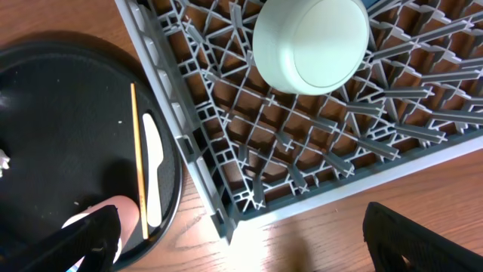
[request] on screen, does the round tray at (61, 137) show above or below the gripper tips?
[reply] above
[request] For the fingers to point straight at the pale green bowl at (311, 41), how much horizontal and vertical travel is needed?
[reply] right 0.063 meters, up 0.056 meters
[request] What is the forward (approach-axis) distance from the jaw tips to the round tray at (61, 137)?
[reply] 0.259 meters
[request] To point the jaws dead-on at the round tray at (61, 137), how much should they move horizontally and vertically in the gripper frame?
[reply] left 0.271 meters, down 0.085 meters
